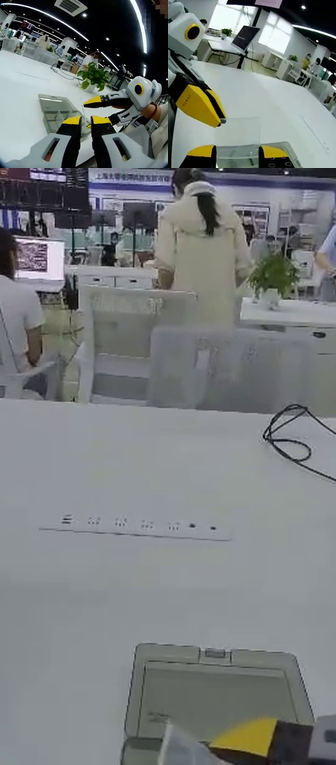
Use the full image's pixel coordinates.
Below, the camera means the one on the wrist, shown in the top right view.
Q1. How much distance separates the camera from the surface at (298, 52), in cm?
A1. 567.0 centimetres

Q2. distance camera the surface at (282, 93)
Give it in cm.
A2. 74.2 centimetres

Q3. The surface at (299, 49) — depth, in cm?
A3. 560.9 centimetres

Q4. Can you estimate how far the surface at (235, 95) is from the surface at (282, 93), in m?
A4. 0.385 metres

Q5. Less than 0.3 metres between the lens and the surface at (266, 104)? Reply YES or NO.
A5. NO

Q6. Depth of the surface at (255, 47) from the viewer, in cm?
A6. 492.6 centimetres

